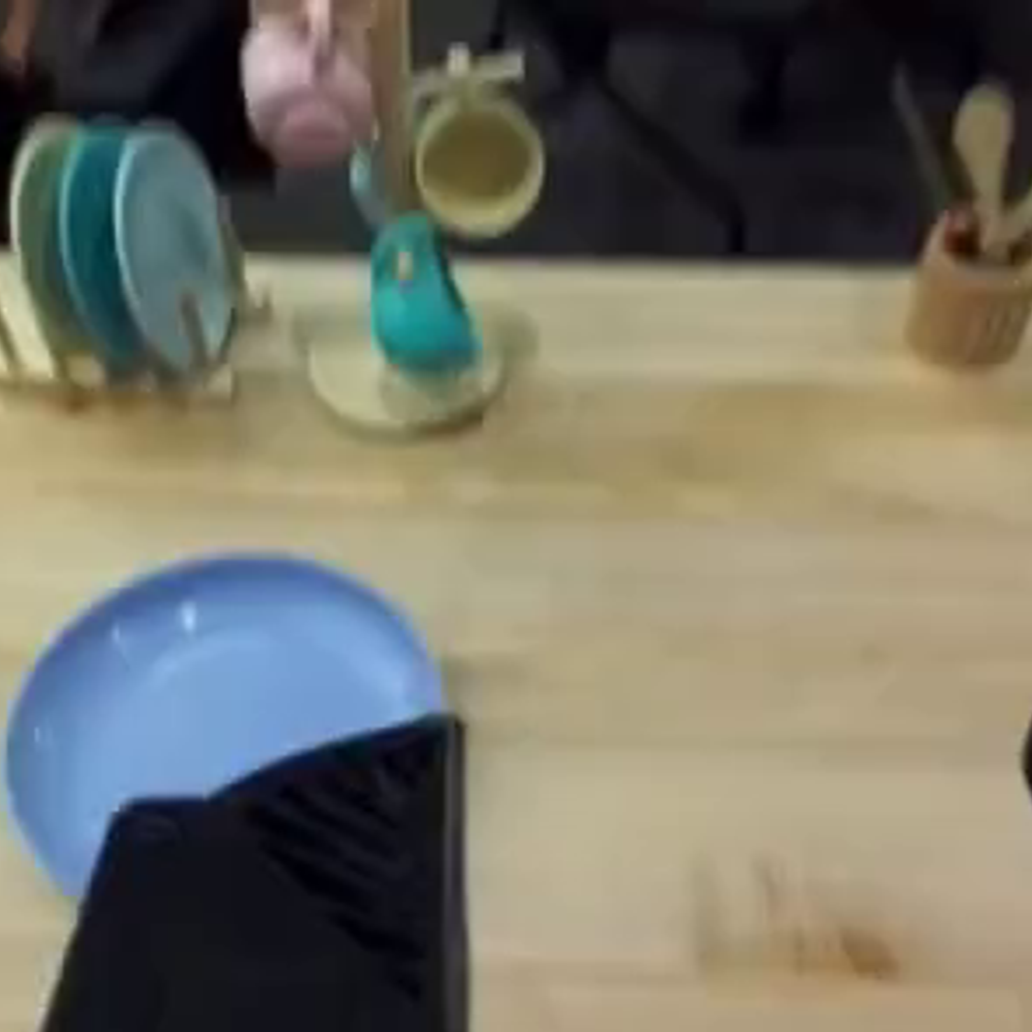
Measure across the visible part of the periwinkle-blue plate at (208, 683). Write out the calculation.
Physical span: about 17.0 cm
Opposite edges: (7, 787), (381, 598)
Span in the image = sqrt((381 - 7)^2 + (787 - 598)^2) = 419 px
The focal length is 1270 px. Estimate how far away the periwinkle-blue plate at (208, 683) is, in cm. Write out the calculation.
Depth = focal length * physical span / span in the image = 1270 * 17.0 / 419 = 51.5 cm
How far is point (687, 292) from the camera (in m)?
0.702
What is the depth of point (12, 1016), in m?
0.470
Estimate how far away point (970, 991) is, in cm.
46.3
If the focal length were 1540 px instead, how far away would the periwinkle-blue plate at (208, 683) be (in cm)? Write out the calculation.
Depth = focal length * physical span / span in the image = 1540 * 17.0 / 419 = 62.5 cm
